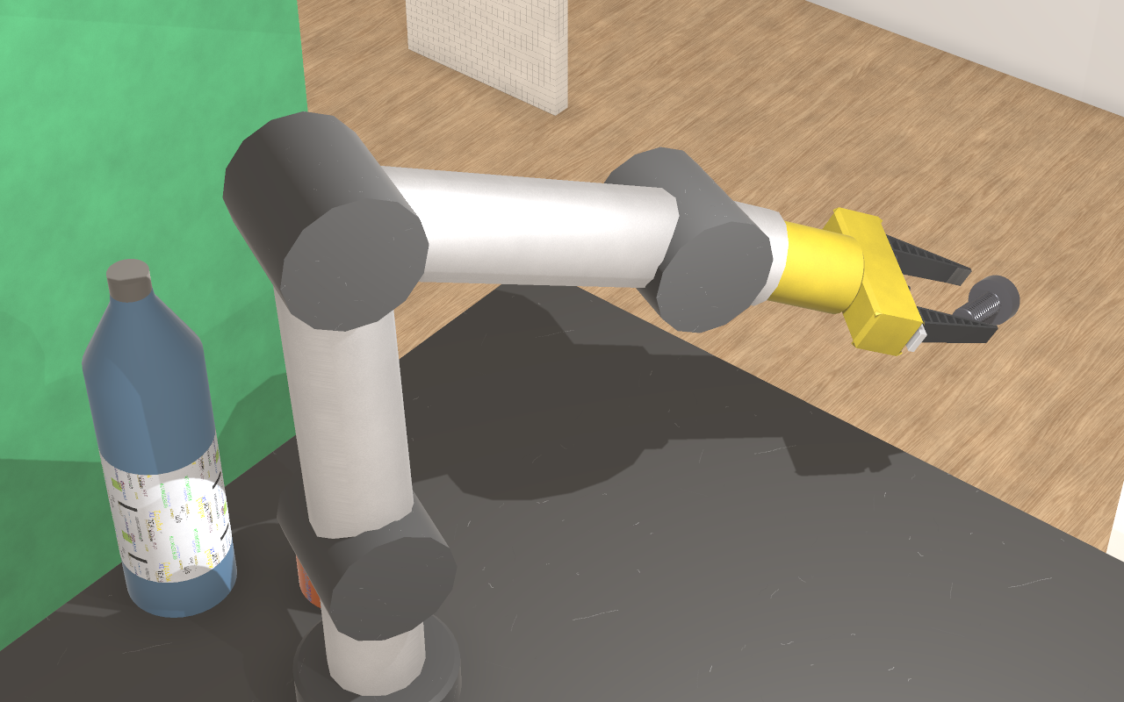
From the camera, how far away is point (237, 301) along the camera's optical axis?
210.5cm

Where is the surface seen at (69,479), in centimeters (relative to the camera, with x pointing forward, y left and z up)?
(201.3, 49.3, -12.9)

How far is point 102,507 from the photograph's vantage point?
2071mm

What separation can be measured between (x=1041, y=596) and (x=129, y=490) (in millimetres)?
718

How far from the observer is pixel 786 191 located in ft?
10.902

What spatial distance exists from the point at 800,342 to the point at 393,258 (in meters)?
1.869

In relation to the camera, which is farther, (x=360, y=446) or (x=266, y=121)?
(x=266, y=121)

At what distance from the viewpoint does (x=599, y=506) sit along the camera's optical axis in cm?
167.8

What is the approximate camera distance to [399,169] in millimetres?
1263

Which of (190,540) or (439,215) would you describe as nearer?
(439,215)

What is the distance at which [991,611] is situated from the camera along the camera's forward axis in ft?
5.207

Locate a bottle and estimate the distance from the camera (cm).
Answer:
(159, 449), 147.0 cm

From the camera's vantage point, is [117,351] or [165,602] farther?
[165,602]

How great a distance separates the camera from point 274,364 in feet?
7.220

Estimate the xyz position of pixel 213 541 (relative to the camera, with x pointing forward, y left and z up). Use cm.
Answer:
(155.6, 27.0, -14.8)

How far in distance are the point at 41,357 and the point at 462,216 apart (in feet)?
2.545

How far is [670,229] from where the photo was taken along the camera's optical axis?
4.619 feet

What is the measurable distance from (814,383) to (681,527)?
1326 millimetres
